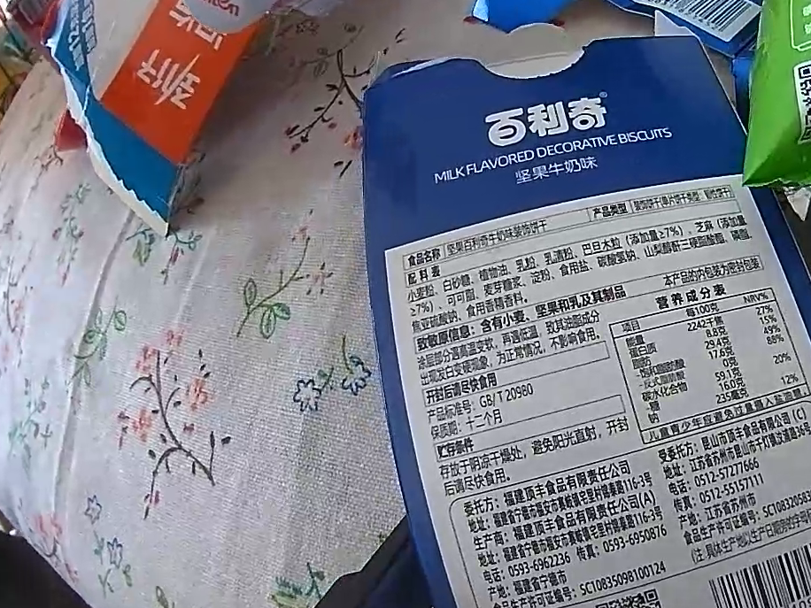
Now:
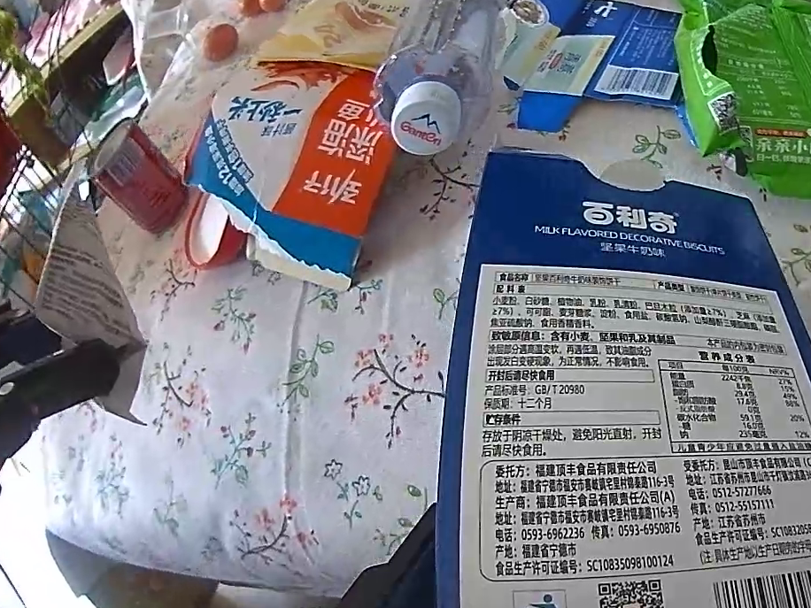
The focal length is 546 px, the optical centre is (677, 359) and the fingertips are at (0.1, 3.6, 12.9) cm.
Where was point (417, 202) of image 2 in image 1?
[290, 118]
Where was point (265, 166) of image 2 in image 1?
[110, 33]
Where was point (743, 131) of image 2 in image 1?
out of view
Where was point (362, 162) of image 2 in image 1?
[211, 44]
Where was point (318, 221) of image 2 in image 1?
[141, 128]
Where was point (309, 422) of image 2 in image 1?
[84, 425]
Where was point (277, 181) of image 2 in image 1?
[115, 58]
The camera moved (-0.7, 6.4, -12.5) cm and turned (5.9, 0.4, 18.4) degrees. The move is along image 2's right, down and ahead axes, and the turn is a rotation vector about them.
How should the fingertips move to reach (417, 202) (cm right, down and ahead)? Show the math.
Match in image 1: (290, 118)
Lens distortion: too large to triangulate
Estimated depth ≈ 26.5 cm
Right of the camera ≈ -14.2 cm
Down from the camera ≈ -8.6 cm
From the fingertips = (right, down, depth) - fingertips = (-14.2, -8.6, 26.5) - (0.1, 3.6, 12.9) = (-14.3, -12.2, 13.6) cm
Between the fingers? no
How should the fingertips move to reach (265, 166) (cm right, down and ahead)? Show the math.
Match in image 1: (110, 33)
Lens distortion: too large to triangulate
Estimated depth ≈ 21.0 cm
Right of the camera ≈ -21.4 cm
Down from the camera ≈ -10.0 cm
From the fingertips = (right, down, depth) - fingertips = (-21.4, -10.0, 21.0) - (0.1, 3.6, 12.9) = (-21.5, -13.6, 8.1) cm
Between the fingers? no
